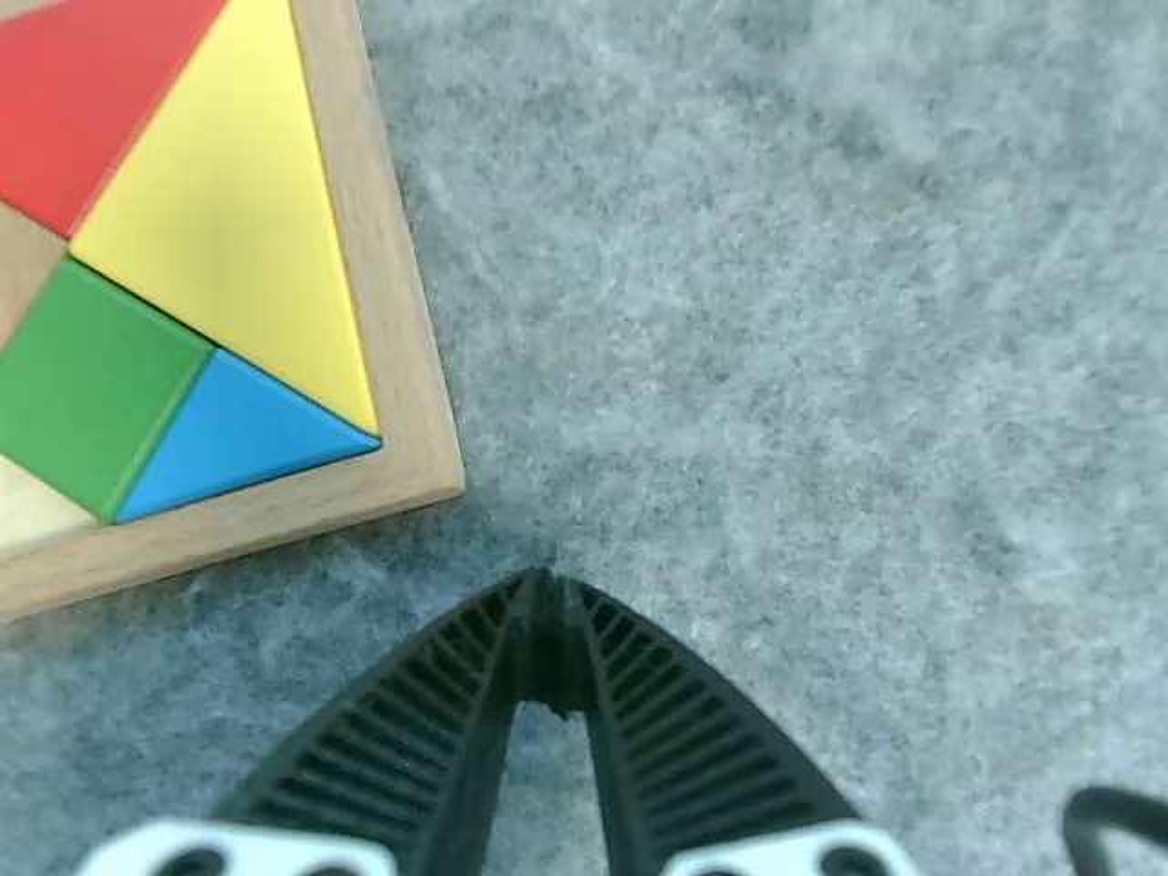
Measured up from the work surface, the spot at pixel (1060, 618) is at 0.0 inches.
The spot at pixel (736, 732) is 1.5 inches above the work surface.
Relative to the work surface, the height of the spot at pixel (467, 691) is 1.3 inches.
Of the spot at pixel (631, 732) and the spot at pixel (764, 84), the spot at pixel (764, 84) is lower.
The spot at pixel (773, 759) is 1.6 inches above the work surface.
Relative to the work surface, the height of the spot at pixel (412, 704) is 1.4 inches.
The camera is 5.3 inches above the work surface.
